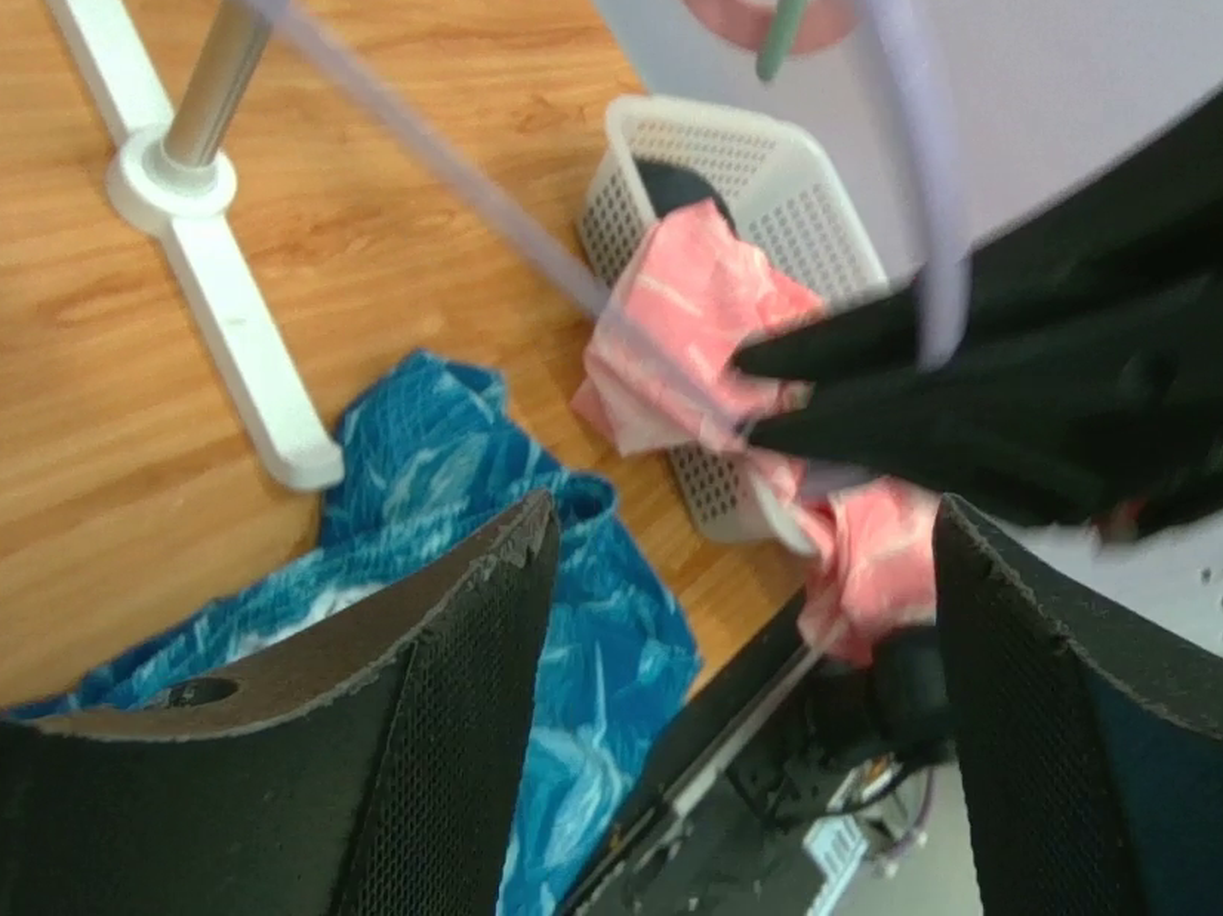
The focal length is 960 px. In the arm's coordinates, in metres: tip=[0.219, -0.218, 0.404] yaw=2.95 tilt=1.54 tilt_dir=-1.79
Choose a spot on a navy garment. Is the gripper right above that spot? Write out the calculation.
Navy garment: pixel (443, 459)
Where the gripper would land: (83, 880)
Gap right in the picture ≈ 0.089 m
Gap up in the picture ≈ 0.224 m
Picture right, in the arm's axes = (cos(yaw), sin(yaw)) = (cos(2.95), sin(2.95)) = (-0.982, 0.190)
Picture up, in the arm's axes = (-sin(yaw), cos(yaw)) = (-0.190, -0.982)
Move = gap right · picture right + gap up · picture up = 0.089 · (-0.982, 0.190) + 0.224 · (-0.190, -0.982) = (-0.130, -0.203) m
Goal = tip + move = (0.219, -0.218) + (-0.130, -0.203) = (0.089, -0.421) m
Length of the move = √((-0.130)² + (-0.203)²) = 0.241 m
Lined up (within 0.02 m)? 0.241 ≥ 0.02, so no
